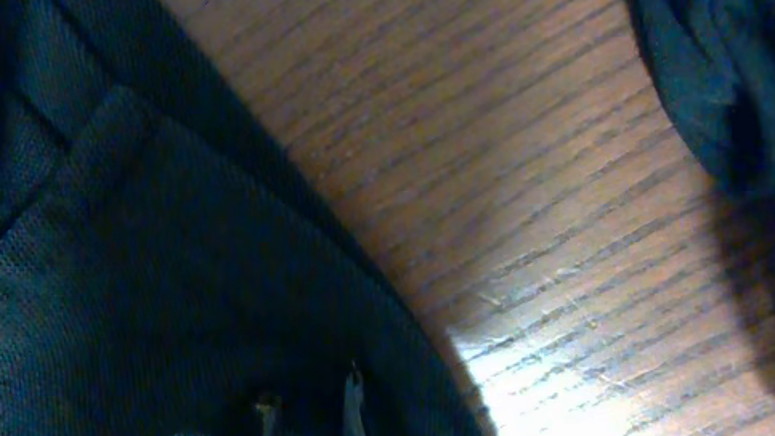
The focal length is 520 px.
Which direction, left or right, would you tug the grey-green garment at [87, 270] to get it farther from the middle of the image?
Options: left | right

left

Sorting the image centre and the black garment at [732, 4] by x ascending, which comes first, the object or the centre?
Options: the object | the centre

the centre

